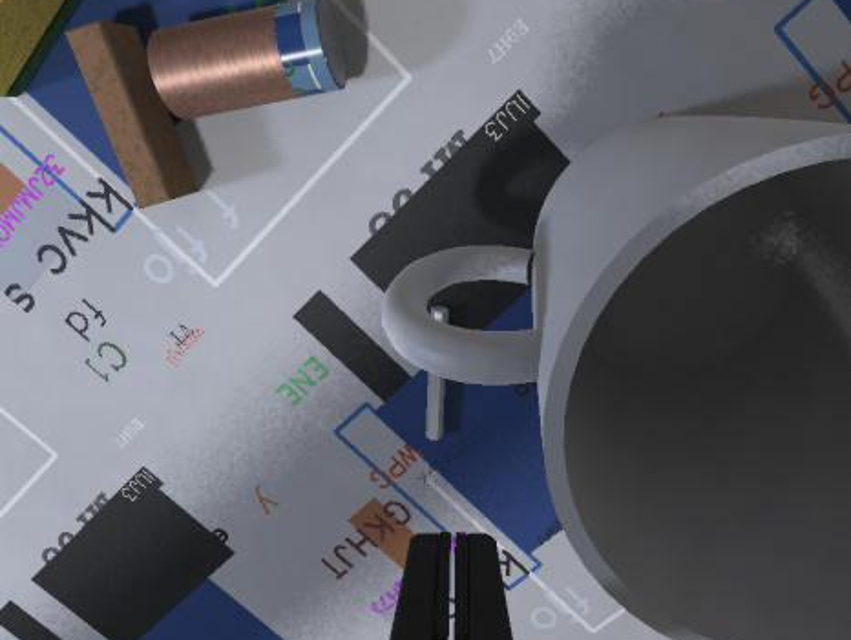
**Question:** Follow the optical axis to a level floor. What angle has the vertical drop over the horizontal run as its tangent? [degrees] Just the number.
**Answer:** 70

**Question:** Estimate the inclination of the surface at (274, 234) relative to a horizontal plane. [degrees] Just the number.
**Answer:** 0

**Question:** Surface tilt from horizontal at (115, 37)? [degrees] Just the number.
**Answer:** 89

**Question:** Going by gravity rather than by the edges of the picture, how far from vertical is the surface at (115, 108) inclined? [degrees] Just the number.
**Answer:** 90

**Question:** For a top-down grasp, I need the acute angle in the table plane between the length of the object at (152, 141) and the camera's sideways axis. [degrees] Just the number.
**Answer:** 73

